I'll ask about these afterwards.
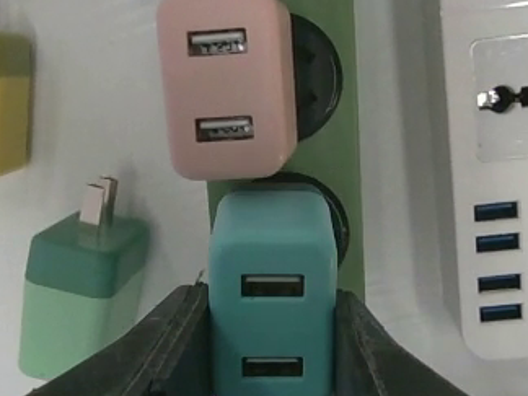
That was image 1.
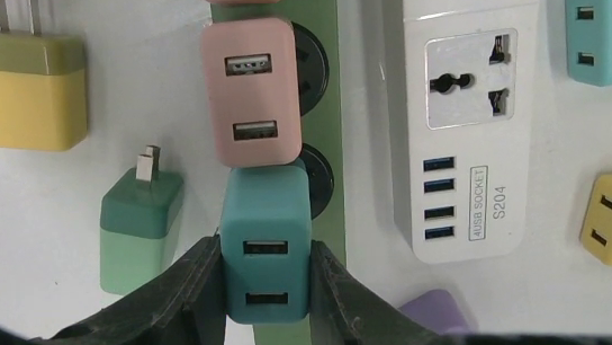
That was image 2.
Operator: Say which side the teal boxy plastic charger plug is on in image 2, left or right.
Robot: right
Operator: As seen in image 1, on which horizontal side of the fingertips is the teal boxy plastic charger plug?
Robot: left
